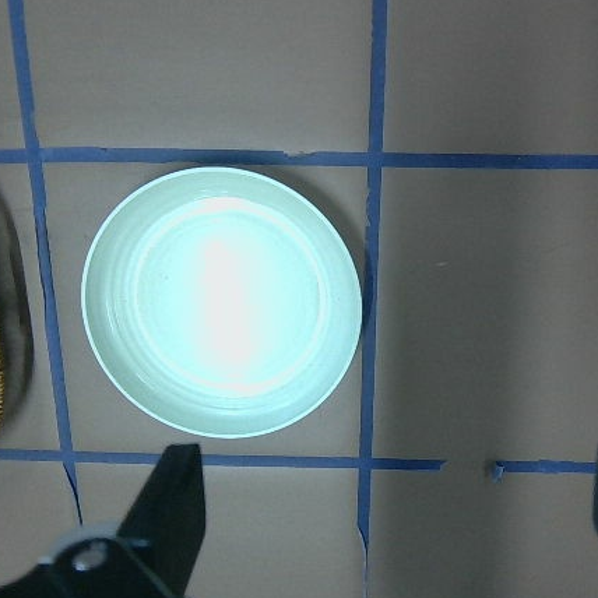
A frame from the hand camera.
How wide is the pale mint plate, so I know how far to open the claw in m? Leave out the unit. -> 0.20
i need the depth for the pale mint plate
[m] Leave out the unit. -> 0.47
